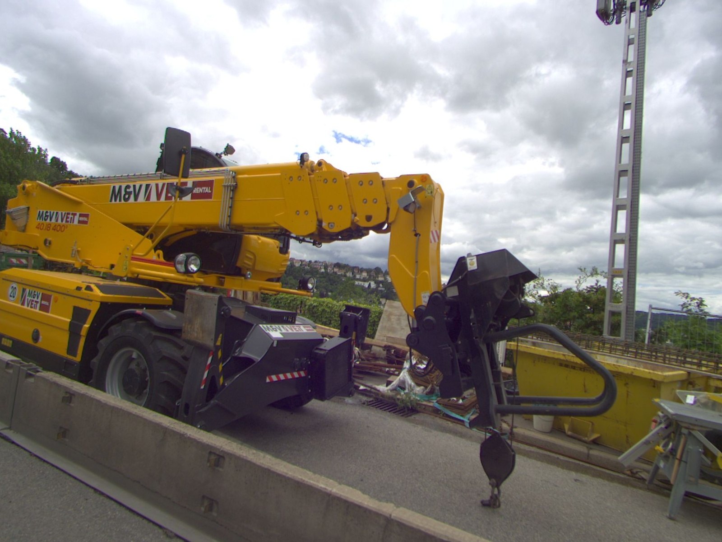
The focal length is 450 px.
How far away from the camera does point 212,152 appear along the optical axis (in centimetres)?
561

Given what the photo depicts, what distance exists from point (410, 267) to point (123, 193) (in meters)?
3.89

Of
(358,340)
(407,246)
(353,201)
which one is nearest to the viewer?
(407,246)

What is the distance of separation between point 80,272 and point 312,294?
2.89 metres

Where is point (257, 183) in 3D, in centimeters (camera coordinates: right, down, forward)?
(-105, -86, 454)

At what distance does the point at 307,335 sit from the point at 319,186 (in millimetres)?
1440

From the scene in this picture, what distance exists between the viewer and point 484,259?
330 centimetres

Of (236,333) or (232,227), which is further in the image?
(232,227)

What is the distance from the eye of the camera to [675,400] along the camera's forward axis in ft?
15.9

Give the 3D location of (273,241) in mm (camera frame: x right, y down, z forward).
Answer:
(-1088, -352, 5563)

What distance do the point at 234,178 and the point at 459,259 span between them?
2506mm

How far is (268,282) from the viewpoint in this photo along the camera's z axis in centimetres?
573

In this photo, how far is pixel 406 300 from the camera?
370 cm

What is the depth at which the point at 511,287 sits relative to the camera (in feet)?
10.3

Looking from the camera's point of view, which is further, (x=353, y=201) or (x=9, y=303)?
(x=9, y=303)

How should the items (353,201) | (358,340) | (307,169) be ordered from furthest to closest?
(358,340)
(307,169)
(353,201)

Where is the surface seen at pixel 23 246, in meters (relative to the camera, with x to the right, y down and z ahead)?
(-4.48, -0.32, 5.95)

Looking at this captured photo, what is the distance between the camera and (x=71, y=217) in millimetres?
5845

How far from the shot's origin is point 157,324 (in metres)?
3.63

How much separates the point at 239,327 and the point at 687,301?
7.79 metres

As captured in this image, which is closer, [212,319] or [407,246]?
[212,319]

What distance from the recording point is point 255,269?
5.41 m

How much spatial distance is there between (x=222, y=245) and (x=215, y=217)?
0.60 m
